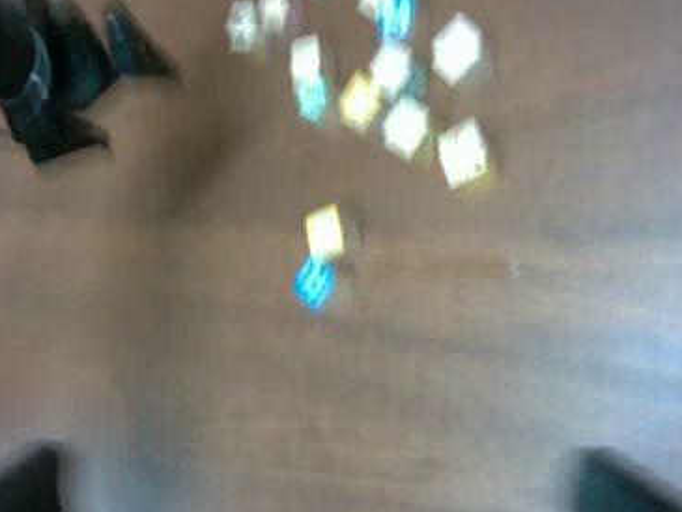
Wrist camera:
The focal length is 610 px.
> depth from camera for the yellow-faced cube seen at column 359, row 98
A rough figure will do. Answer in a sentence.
The depth is 49cm.
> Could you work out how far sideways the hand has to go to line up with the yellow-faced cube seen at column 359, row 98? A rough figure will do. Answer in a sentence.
It comes to 2cm to the right.
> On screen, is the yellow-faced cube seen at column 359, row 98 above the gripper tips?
Yes.
